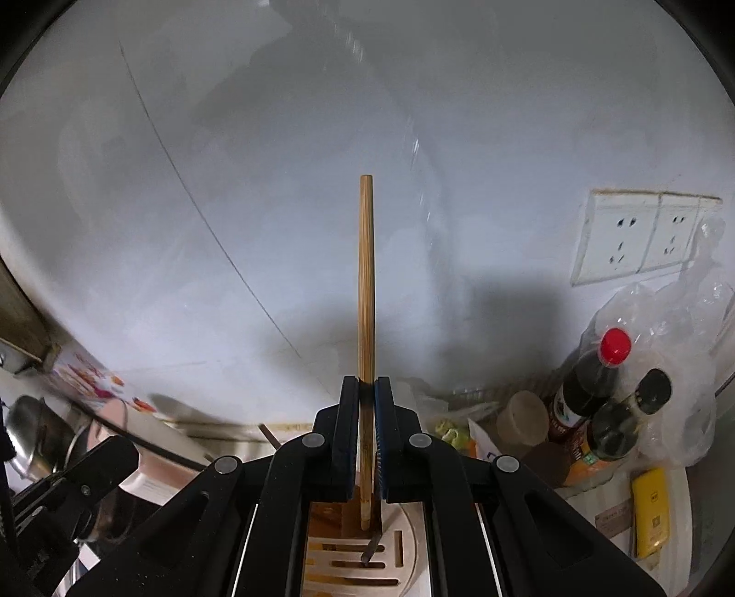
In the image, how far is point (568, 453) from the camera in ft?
0.731

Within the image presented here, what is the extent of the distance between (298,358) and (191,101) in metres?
0.239

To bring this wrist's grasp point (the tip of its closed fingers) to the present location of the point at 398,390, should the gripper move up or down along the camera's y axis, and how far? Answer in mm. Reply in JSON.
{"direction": "down", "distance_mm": 49}

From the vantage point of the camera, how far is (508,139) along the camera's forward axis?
0.122m

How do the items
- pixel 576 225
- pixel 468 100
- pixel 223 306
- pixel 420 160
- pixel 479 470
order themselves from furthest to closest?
pixel 223 306 → pixel 576 225 → pixel 420 160 → pixel 468 100 → pixel 479 470

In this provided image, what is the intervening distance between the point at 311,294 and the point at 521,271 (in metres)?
0.161

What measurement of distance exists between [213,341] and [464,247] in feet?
0.801

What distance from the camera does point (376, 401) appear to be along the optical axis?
0.361 ft

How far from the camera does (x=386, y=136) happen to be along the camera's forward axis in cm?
12.8

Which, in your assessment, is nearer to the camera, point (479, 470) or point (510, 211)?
point (479, 470)

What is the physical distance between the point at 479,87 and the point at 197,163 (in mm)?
163

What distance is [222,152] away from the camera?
129mm

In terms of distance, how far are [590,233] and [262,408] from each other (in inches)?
16.90

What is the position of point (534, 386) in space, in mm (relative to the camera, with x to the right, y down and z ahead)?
(223, 100, 319)

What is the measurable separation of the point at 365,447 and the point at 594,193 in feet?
0.708

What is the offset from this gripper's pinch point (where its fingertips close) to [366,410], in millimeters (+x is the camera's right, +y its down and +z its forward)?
(-1, 9, -4)

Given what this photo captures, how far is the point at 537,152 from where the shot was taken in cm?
12.5

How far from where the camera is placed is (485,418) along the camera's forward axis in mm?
318

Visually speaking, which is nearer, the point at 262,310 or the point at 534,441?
the point at 262,310

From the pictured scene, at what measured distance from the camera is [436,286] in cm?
20.6

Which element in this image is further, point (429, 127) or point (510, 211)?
point (510, 211)

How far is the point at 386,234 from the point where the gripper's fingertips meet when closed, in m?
0.096

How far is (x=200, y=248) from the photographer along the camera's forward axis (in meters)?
0.177

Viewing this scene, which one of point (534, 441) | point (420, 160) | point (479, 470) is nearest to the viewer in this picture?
point (479, 470)

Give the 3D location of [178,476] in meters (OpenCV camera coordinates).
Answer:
(-0.248, 0.220, 0.268)

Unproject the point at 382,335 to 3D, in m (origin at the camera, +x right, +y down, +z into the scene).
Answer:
(0.014, 0.021, 0.247)

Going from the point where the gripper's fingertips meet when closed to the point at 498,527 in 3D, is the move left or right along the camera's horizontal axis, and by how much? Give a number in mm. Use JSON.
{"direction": "right", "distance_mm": 33}
